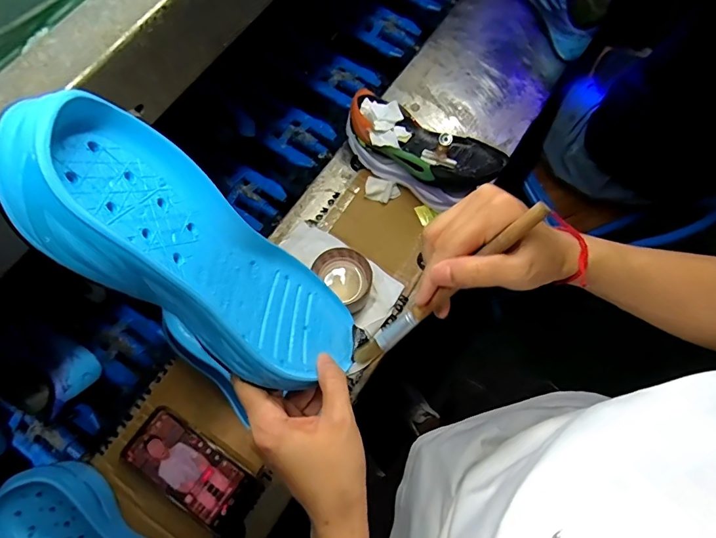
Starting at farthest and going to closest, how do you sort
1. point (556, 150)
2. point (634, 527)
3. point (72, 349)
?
1. point (556, 150)
2. point (72, 349)
3. point (634, 527)

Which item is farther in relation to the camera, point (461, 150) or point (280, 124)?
point (280, 124)

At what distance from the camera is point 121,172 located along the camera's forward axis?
229 millimetres

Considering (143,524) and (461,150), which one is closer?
(143,524)

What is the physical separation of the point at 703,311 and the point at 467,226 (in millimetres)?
200

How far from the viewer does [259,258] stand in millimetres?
308

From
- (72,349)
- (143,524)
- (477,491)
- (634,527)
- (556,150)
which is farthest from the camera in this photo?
(556,150)

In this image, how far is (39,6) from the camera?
0.277 m

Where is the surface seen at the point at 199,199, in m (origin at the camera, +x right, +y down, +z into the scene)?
(-0.096, -0.042, 0.263)

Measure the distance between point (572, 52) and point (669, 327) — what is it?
614mm

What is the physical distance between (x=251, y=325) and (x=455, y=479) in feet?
0.748

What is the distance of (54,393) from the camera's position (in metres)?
0.546

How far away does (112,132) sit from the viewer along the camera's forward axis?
22.8 cm

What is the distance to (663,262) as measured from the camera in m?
0.326

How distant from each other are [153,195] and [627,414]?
28.0 centimetres

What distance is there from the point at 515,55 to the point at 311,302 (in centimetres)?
69.7

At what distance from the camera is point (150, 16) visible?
287 mm

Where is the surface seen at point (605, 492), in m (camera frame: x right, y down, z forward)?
(0.120, 0.108, 0.211)

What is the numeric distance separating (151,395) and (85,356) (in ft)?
0.370

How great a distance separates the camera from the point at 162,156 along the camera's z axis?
0.245 metres

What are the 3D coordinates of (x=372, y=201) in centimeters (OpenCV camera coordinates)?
(2.3, -10.4, 66.8)

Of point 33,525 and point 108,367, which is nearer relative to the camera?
point 33,525

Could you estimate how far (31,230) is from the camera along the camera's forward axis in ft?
0.636
